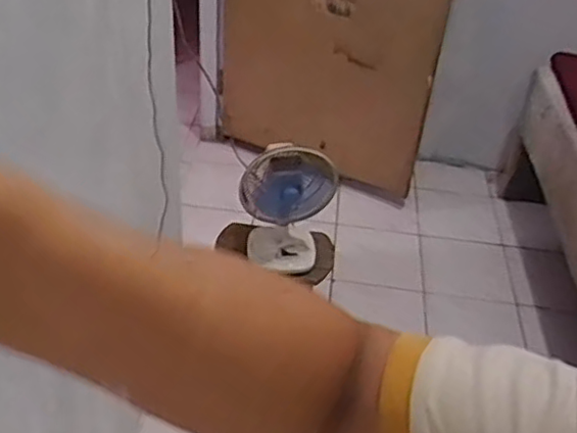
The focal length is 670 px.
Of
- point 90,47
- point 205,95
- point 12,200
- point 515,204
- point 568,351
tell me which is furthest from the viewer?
point 205,95

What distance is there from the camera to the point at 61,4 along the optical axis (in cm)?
94.6

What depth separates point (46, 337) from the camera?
0.274 metres

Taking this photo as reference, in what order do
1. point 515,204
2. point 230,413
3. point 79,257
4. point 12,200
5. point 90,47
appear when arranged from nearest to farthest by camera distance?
point 12,200 → point 79,257 → point 230,413 → point 90,47 → point 515,204

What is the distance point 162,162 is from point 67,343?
3.856 ft

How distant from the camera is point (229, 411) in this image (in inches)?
12.79

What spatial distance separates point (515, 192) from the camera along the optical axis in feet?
8.108

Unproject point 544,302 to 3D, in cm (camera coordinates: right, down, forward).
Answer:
(83.5, 28.1, 217.7)

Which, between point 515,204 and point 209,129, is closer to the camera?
point 515,204

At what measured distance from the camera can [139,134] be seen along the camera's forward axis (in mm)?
1307

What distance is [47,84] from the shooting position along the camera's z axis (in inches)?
35.75

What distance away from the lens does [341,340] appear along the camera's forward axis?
0.343 meters

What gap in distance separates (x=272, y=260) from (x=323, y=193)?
0.207m

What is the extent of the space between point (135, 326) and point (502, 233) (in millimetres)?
2245

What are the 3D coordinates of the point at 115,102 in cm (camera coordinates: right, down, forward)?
(-31.3, -20.6, 120.4)

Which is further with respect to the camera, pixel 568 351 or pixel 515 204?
pixel 515 204

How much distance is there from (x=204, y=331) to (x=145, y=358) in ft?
0.094

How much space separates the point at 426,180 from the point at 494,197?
0.283 meters

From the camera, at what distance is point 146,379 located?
0.990 feet

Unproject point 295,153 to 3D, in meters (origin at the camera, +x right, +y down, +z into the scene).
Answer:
(0.016, -0.137, 1.454)

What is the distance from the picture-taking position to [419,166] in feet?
8.887

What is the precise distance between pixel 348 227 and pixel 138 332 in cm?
204.2

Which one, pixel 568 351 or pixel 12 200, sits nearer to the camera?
pixel 12 200
